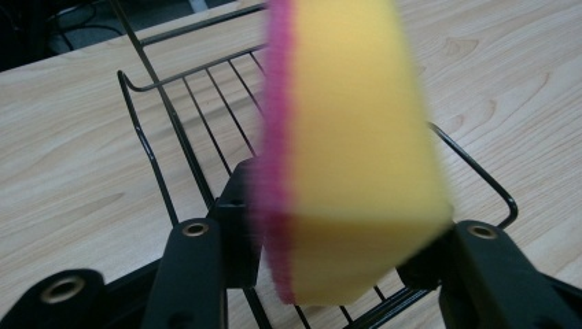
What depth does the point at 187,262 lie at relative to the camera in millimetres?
60

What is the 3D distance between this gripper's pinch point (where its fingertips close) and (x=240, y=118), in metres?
0.140

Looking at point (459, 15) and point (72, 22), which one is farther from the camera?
point (72, 22)

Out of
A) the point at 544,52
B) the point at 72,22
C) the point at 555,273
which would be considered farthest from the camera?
the point at 72,22

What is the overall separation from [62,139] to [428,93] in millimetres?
294

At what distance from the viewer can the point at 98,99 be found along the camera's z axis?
0.822 feet

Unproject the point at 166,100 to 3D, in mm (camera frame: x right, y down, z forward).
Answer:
(-93, -48, 222)

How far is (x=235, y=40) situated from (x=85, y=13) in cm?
162.6

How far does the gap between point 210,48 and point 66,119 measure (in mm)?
136

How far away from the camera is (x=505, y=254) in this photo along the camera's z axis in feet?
0.210

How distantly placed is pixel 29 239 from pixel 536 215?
1.063ft

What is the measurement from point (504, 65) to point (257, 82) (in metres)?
0.218

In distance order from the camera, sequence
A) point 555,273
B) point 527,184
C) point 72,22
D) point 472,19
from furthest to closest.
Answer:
point 72,22 → point 472,19 → point 527,184 → point 555,273

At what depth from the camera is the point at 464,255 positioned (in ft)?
0.213

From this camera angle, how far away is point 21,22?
1.187 metres

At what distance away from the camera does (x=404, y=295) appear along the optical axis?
0.390 feet

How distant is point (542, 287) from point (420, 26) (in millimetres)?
296

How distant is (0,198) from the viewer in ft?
0.668

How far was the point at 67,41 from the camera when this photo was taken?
1329 millimetres

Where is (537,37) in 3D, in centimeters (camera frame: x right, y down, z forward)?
(23.1, -12.0, 27.8)

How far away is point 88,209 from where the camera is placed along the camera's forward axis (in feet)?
0.652

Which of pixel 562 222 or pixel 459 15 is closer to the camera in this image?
pixel 562 222

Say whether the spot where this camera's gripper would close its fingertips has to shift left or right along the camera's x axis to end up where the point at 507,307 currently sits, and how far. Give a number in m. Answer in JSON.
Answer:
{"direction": "right", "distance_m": 0.027}

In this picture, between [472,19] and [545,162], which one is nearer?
[545,162]

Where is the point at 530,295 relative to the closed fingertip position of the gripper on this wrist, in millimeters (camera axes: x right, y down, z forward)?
(33, 16, -61)

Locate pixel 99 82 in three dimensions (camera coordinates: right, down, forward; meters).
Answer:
(-0.169, -0.072, 0.261)

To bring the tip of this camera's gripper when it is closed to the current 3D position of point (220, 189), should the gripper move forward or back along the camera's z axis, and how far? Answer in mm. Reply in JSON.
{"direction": "forward", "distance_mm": 91}
